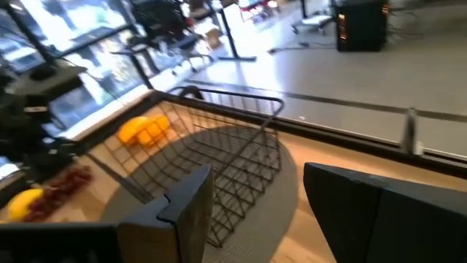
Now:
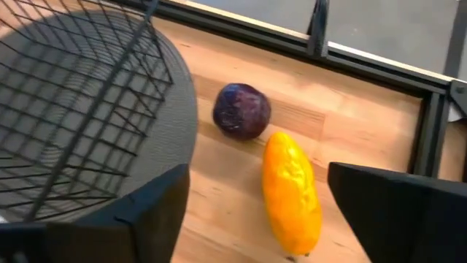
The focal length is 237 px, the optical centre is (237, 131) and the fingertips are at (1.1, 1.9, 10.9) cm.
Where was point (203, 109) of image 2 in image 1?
[302, 189]
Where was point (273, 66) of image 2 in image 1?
[368, 163]
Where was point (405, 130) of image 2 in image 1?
out of view
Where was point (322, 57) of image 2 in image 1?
[415, 155]
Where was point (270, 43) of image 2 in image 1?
[366, 145]
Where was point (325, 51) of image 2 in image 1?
[420, 151]
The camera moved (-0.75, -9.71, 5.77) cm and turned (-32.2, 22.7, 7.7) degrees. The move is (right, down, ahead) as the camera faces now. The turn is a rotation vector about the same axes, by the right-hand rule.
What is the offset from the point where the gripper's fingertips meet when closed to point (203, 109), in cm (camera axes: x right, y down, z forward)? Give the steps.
Match in image 1: (302, 189)
Lens distortion: small
With the camera's turn undone = (302, 189) rotated by (32.2, -22.7, -7.7) degrees = (202, 48)
Shift in y = 48 - 109 = -61 px
Pixels from centre = 48 - 131 = -83 px
Depth = (focal length · move down - pixels from centre · move ahead) / shift = (237 · (-9.71) - (-83) · 5.77) / (-61) = (-2301.27 - (-478.91)) / (-61) = -1822.36 / (-61) = 29.9 cm
Right of the camera = (x - centre x) · depth / focal length = (203 - 237) · 29.9 / 237 = -4.3 cm
Down from the camera = (y - centre y) · depth / focal length = (109 - 131) · 29.9 / 237 = -2.8 cm
Offset = (right, down, depth) - fingertips = (-4.3, -2.8, 29.9) - (1.1, 1.9, 10.9) = (-5.4, -4.7, 19.0) cm
Between the fingers? no
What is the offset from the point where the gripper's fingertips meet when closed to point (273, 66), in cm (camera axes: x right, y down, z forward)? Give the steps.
Match in image 1: (368, 163)
Lens distortion: small
With the camera's turn undone = (368, 163) rotated by (32.2, -22.7, -7.7) degrees = (262, 14)
Shift in y = 14 - 66 = -52 px
Pixels from centre = 14 - 131 = -117 px
Depth = (focal length · move down - pixels from centre · move ahead) / shift = (237 · (-9.71) - (-117) · 5.77) / (-52) = (-2301.27 - (-675.09)) / (-52) = -1626.18 / (-52) = 31.3 cm
Right of the camera = (x - centre x) · depth / focal length = (273 - 237) · 31.3 / 237 = 4.8 cm
Down from the camera = (y - centre y) · depth / focal length = (66 - 131) · 31.3 / 237 = -8.6 cm
Offset = (right, down, depth) - fingertips = (4.8, -8.6, 31.3) - (1.1, 1.9, 10.9) = (3.7, -10.5, 20.4) cm
Between the fingers? no
